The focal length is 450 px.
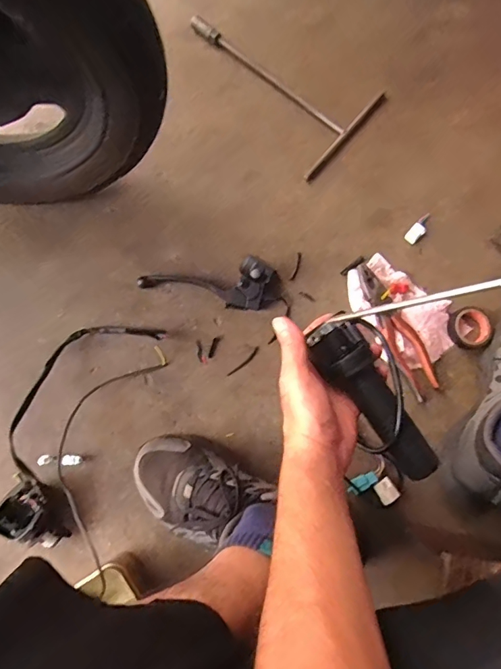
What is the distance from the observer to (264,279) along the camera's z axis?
1.935ft

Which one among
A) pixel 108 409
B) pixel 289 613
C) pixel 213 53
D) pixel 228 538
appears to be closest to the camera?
pixel 289 613

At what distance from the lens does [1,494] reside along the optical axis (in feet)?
1.836

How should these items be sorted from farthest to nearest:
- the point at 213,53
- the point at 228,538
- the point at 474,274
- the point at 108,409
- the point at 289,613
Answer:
the point at 213,53, the point at 474,274, the point at 108,409, the point at 228,538, the point at 289,613

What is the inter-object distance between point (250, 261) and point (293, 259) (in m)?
0.081

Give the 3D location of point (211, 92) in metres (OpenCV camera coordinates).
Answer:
(-0.060, -0.376, 0.705)

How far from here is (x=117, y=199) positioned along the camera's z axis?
0.645 m

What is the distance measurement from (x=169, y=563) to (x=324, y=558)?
32.4 centimetres

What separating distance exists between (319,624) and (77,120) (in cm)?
54.8

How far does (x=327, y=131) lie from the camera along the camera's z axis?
69.5 centimetres

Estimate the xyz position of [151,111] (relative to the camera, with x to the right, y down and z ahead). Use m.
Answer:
(-0.109, -0.244, 0.497)

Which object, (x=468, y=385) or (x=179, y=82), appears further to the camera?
(x=179, y=82)

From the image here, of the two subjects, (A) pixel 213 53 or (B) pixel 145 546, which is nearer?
(B) pixel 145 546

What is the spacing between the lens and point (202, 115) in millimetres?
691

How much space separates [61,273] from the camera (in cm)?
61.7

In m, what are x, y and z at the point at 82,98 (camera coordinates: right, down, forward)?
(-0.181, -0.254, 0.488)

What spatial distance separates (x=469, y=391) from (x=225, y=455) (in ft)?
1.134

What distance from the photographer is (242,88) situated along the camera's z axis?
2.355ft

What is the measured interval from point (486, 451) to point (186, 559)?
1.222ft

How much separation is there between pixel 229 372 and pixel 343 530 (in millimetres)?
317

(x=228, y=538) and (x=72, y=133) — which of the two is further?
(x=72, y=133)

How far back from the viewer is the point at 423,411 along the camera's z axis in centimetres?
60.5

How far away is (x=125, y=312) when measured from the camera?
615 millimetres
